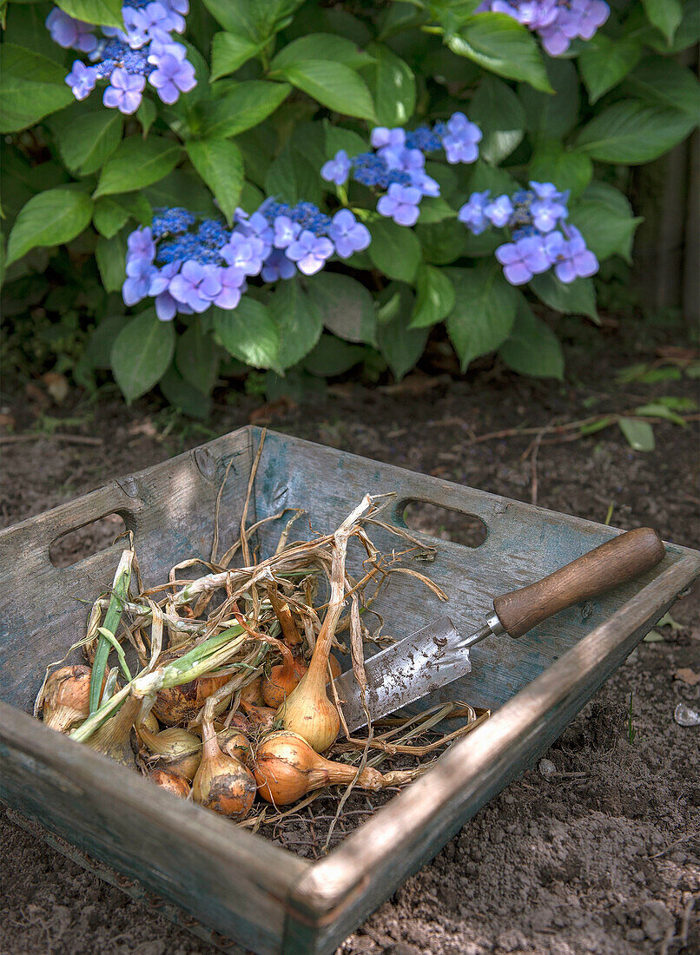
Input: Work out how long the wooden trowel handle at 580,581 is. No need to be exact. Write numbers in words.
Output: thirteen centimetres
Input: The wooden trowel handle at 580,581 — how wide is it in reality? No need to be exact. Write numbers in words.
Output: three centimetres
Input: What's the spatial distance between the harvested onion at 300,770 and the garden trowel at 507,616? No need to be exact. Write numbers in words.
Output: eighteen centimetres
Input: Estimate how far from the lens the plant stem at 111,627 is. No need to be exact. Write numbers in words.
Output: ninety-six centimetres
